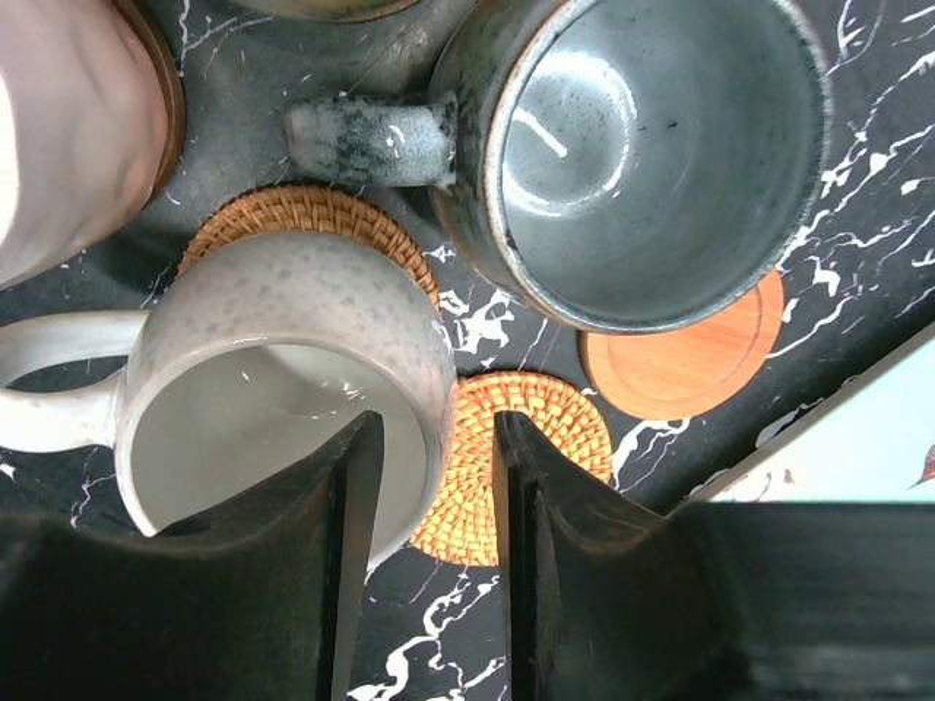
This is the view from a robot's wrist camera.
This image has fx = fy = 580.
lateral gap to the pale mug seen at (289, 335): 3.1 cm to the left
